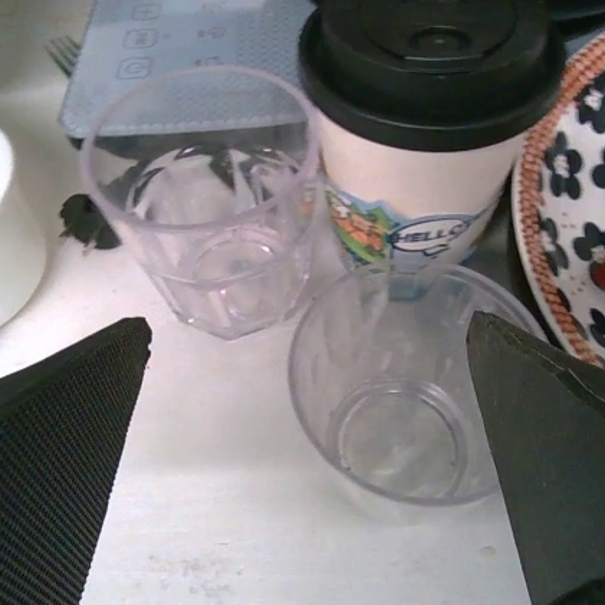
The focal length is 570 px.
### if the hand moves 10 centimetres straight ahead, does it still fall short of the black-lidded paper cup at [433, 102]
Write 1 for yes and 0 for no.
0

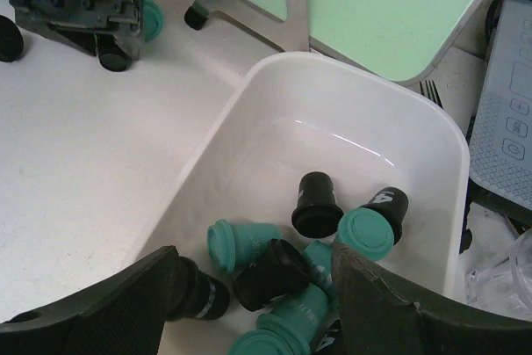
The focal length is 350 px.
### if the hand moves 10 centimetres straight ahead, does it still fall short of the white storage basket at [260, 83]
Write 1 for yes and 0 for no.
1

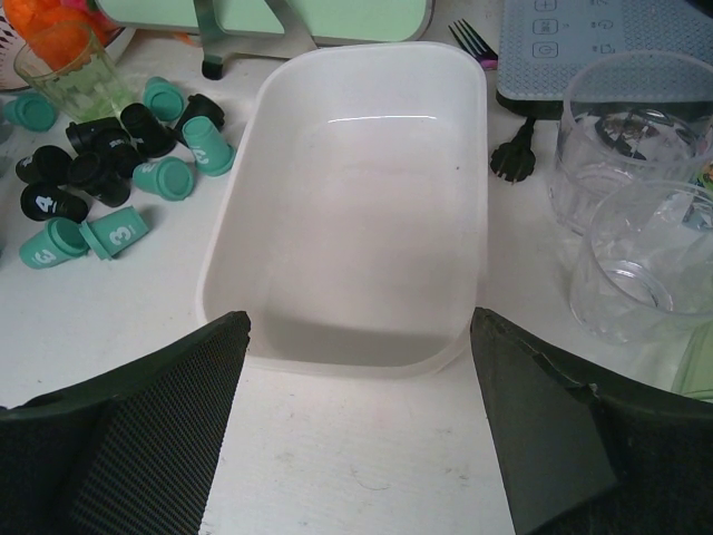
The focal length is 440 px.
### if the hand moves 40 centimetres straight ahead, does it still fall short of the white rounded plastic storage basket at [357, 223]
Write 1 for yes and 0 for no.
0

